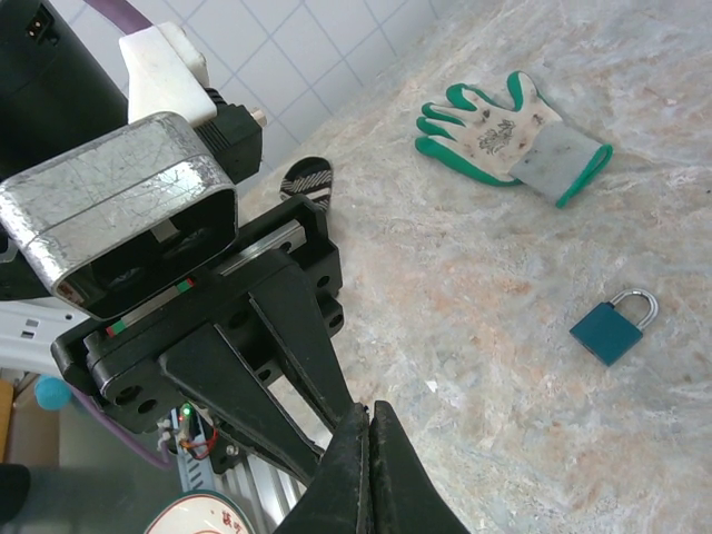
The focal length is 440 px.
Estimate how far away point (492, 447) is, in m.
0.343
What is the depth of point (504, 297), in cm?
39.1
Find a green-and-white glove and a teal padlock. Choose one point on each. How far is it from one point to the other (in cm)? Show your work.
Green-and-white glove: pixel (511, 132), depth ≈ 44.9 cm
Teal padlock: pixel (611, 327), depth ≈ 32.6 cm
Difference in the image plane ≈ 18.8 cm
Depth difference = 44.9 - 32.6 = 12.3 cm
Distance = √(difference in the image plane² + depth difference²) = √(18.8² + 12.3²) = 22.5 cm
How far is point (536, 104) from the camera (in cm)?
44.4
